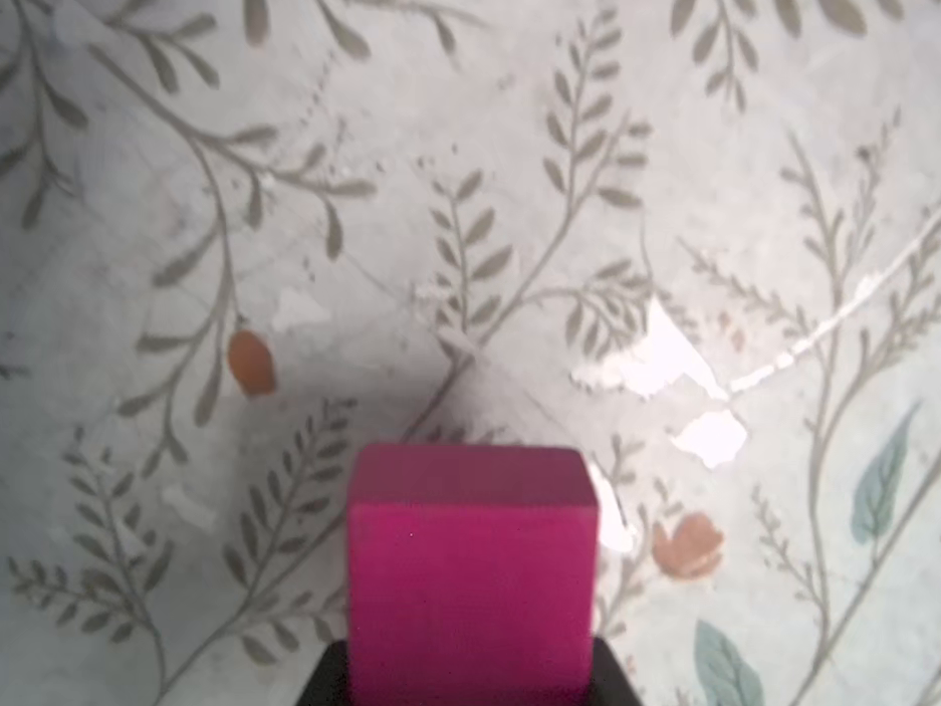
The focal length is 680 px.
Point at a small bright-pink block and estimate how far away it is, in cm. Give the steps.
Position in the image: (475, 523)
Edge pixels: (349, 669), (590, 669)
Size in the image = 590 − 349 = 241 px
True size ≈ 2.8 cm
Distance = focal length × true size / size in the image = 680 × 2.8 / 241 = 7.9 cm
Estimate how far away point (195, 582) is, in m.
0.116
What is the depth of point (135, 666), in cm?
11.7
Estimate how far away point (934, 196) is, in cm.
11.3
